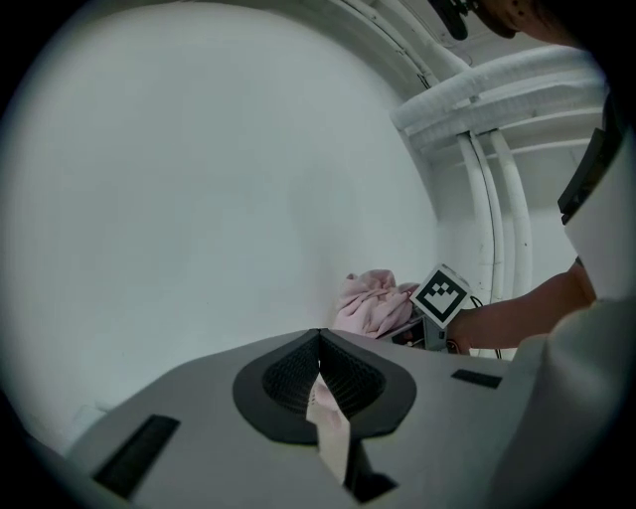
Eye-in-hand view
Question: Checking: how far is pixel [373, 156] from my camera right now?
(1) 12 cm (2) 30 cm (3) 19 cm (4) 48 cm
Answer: (4)

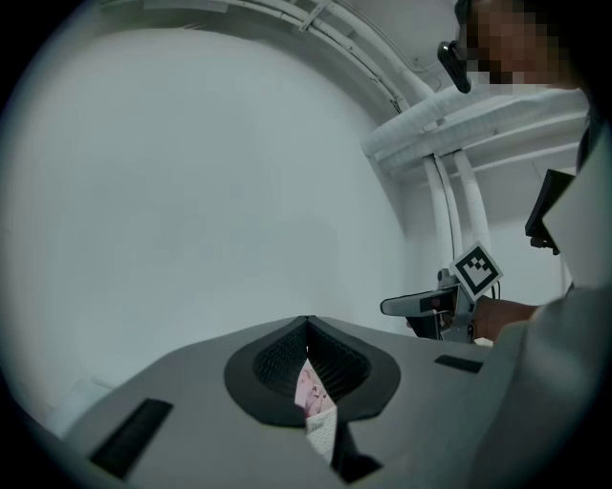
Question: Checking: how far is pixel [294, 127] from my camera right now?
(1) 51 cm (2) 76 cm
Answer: (1)

